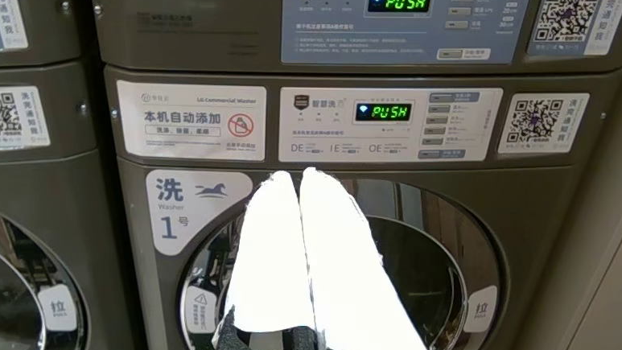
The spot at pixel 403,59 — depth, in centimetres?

Maybe 65 centimetres.

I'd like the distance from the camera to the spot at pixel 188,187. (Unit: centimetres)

The depth is 72 centimetres.

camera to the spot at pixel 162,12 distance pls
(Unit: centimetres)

60 centimetres, roughly.

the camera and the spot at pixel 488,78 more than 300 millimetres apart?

Yep

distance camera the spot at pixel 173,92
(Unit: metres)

Its depth is about 0.65 metres.

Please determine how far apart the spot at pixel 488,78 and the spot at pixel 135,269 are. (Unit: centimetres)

Best guess: 59 centimetres.

